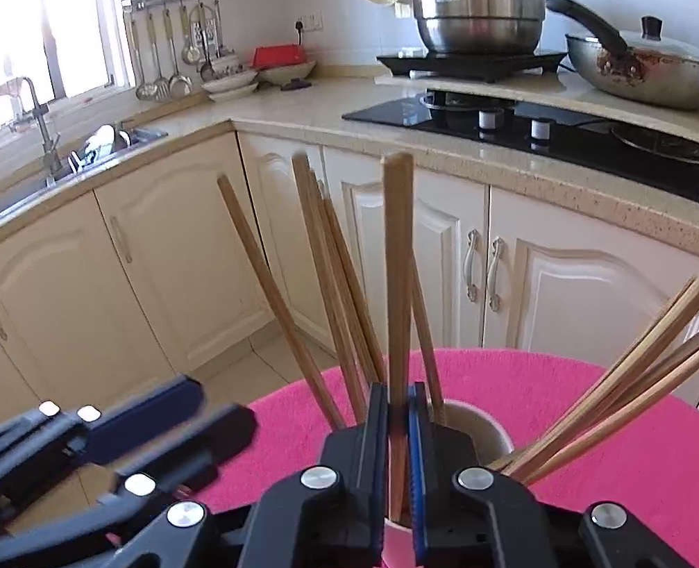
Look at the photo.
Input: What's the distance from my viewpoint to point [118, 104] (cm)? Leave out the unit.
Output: 131.3
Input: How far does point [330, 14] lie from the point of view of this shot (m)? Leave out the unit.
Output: 1.377
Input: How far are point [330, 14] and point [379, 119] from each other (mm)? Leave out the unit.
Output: 908
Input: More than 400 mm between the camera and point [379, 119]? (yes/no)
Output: yes
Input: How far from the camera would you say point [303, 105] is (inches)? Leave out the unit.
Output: 41.5
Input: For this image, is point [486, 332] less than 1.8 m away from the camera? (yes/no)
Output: yes
